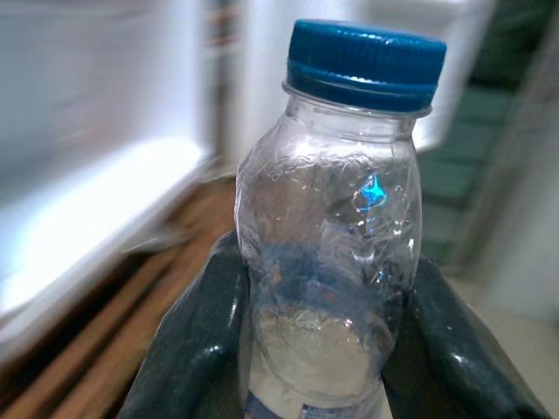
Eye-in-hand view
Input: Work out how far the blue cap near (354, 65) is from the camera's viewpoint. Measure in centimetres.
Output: 6.0 cm
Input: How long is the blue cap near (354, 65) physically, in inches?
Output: 1.1 in
